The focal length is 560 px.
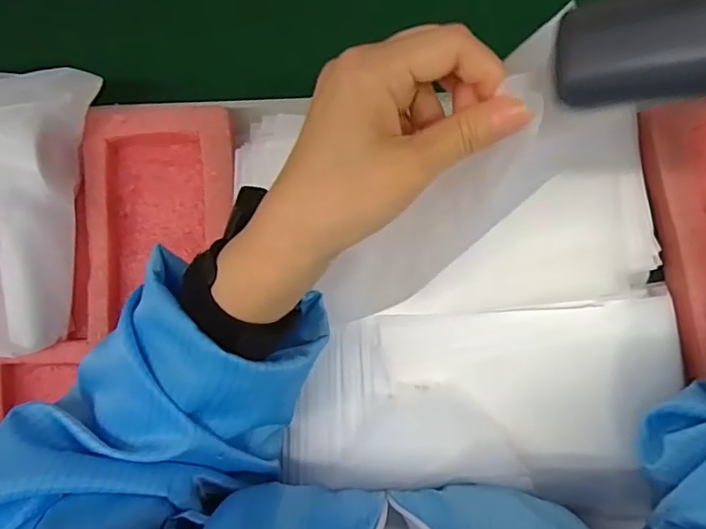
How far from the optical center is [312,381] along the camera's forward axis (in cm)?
36.9

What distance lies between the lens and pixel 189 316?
0.876 feet

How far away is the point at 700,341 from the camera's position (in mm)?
369

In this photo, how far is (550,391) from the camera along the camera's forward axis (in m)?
0.348

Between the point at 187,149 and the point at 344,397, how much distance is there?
0.662ft

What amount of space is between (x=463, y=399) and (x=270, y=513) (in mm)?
136

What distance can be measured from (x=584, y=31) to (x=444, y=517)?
0.242 m

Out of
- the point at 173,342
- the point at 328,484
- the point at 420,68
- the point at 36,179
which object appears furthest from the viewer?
the point at 328,484

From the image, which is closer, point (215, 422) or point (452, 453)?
point (215, 422)

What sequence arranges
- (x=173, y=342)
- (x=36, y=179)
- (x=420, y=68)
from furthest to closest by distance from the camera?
(x=36, y=179) > (x=173, y=342) > (x=420, y=68)

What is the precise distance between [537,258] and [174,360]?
0.221 meters

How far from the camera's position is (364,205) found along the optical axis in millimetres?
237

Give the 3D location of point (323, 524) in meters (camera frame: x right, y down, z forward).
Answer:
(-0.017, 0.141, 0.291)

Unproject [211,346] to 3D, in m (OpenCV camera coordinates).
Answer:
(-0.068, 0.040, 0.260)

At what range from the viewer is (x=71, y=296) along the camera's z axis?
36.5 cm

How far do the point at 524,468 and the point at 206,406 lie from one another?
202 millimetres

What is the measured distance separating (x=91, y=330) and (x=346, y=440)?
190mm

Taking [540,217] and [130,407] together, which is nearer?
[130,407]

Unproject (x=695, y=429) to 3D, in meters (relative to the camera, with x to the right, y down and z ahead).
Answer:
(0.184, 0.091, 0.315)

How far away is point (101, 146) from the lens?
368mm

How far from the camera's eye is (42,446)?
0.890 ft

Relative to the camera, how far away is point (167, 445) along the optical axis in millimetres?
278
